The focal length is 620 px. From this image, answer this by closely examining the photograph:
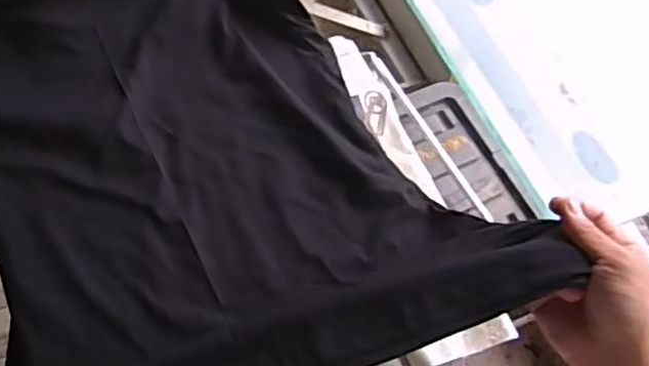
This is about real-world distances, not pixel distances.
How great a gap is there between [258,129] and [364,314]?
0.957ft

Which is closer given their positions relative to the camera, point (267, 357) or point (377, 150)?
point (267, 357)

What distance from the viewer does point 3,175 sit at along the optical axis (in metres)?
0.62

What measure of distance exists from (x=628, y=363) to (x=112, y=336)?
424 mm

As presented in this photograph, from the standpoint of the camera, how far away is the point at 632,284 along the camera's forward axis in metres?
0.48

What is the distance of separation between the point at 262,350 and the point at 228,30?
1.355 feet

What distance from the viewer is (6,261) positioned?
0.59m

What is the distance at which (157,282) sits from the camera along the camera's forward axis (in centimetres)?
60.8

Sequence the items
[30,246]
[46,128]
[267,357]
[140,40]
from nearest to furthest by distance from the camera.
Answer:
[267,357]
[30,246]
[46,128]
[140,40]

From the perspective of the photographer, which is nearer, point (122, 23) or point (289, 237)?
point (289, 237)

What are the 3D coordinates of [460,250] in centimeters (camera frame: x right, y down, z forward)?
(12.2, 6.4, 61.6)

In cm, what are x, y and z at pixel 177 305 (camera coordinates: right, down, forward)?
(-14.6, 12.2, 60.4)

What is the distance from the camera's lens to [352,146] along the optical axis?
0.72 m

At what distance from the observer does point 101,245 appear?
2.004ft

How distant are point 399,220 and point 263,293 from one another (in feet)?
0.55

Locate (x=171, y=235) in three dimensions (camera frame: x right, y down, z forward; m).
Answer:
(-0.159, 0.054, 0.633)

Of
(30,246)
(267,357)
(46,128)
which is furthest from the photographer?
(46,128)

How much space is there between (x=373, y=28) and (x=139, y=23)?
111.5 cm

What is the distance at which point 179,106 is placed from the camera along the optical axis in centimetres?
70.1

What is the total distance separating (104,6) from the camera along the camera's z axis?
72.2cm

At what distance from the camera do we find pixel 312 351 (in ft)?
1.58

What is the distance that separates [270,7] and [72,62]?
245 millimetres
